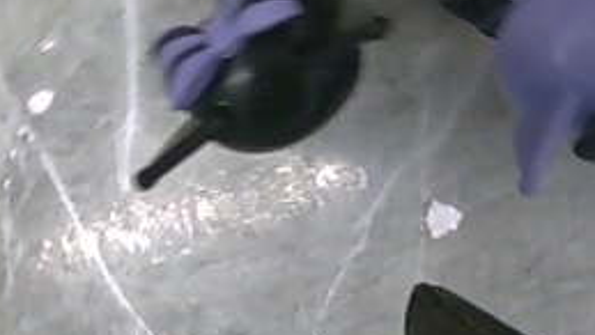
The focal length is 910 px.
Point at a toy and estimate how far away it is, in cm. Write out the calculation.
Position in the image: (258, 76)
Opposite edges: (193, 28), (297, 142)
Apparent span = √((297 − 193)² + (142 − 28)²) = 154 px
Physical span ≈ 3.0 cm
Depth = focal length × physical span ÷ apparent span = 910 × 3.0 ÷ 154 = 17.7 cm
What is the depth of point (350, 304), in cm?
23.5
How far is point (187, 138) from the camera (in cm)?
17.0
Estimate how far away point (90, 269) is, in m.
0.251
